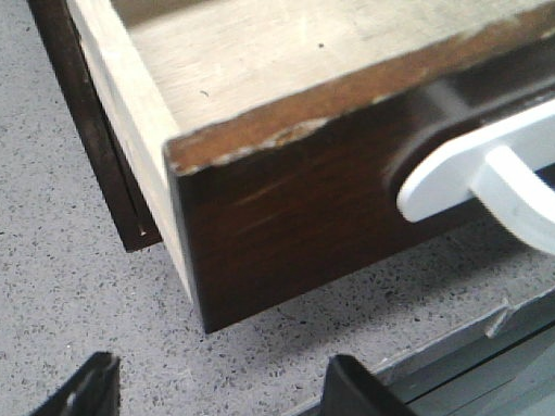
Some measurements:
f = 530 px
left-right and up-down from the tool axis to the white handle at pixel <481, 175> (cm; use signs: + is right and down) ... [+6.7, -3.9]
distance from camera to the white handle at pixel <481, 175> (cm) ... 13.6
